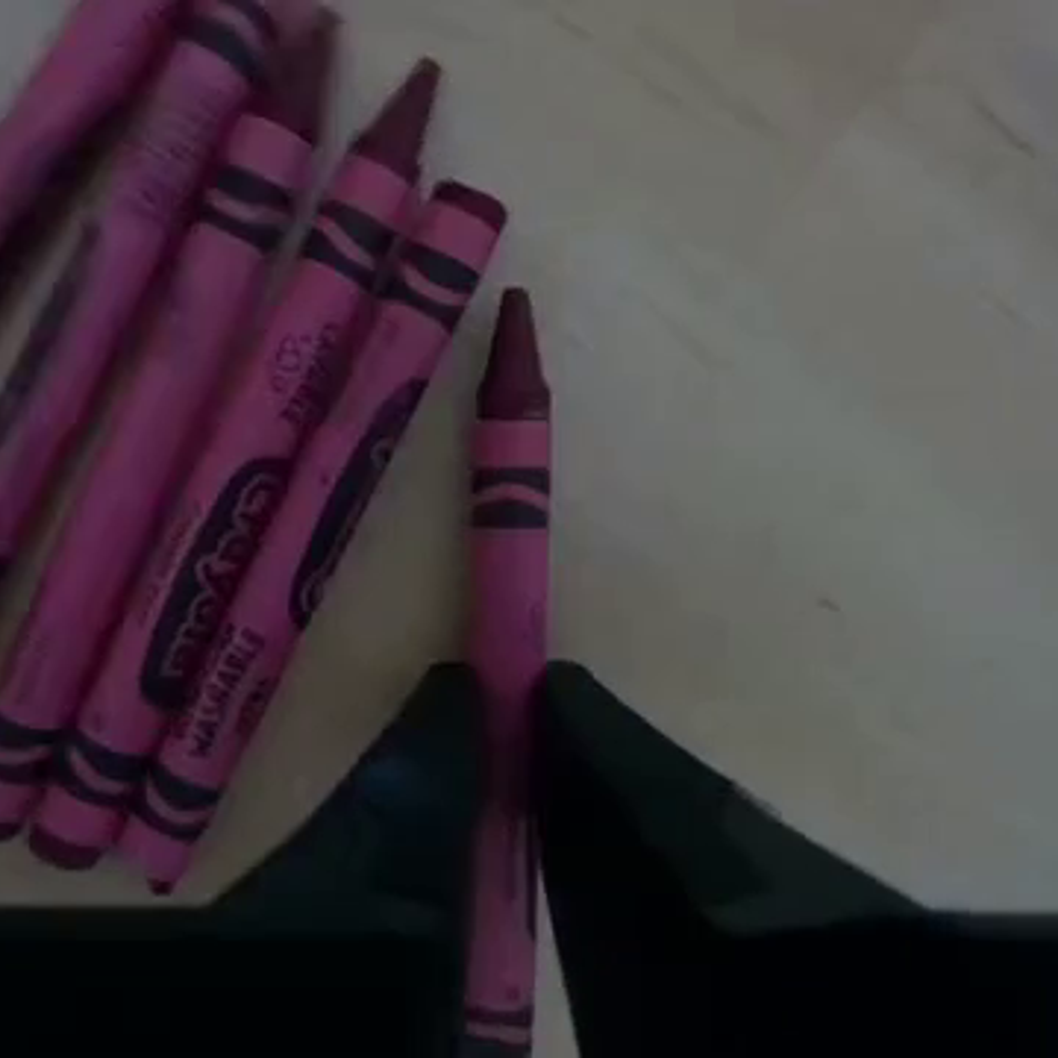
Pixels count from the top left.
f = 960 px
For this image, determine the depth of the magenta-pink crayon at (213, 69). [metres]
About 0.088 metres from the camera.

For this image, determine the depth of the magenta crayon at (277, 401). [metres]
About 0.091 metres from the camera.

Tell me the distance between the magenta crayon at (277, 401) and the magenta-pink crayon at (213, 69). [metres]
0.031 metres or so.

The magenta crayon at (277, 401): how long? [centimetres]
It's about 8.8 centimetres long.

